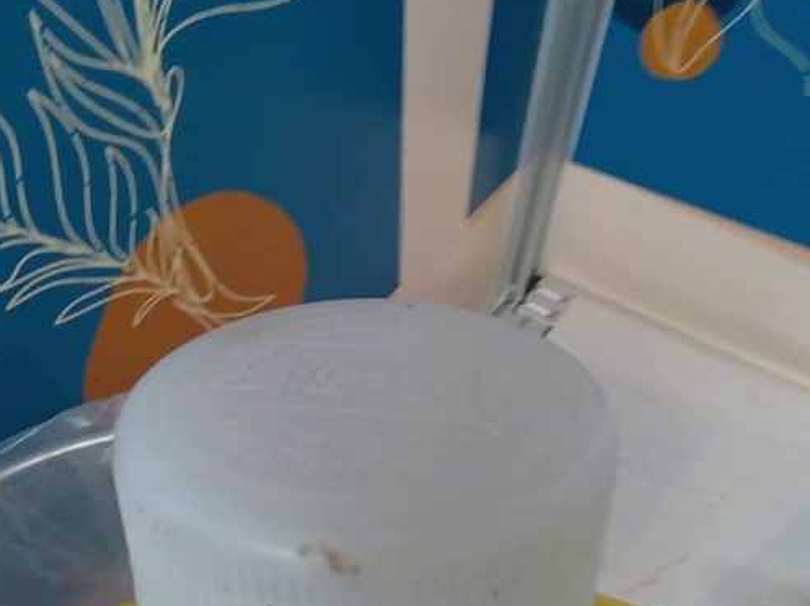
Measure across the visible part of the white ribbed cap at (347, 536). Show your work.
Physical size ~ 4.2 cm
Endpoints: (129, 547), (603, 525)
Size in the image = sqrt((603 - 129)**2 + (547 - 525)**2) = 475 px
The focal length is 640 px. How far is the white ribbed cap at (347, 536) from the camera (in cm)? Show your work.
Depth = focal length * physical size / size in the image = 640 * 4.2 / 475 = 5.7 cm
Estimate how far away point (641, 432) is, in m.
0.588
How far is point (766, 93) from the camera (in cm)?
49.6
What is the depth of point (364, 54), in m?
0.352
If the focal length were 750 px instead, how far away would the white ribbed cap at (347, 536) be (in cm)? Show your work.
Depth = focal length * physical size / size in the image = 750 * 4.2 / 475 = 6.6 cm
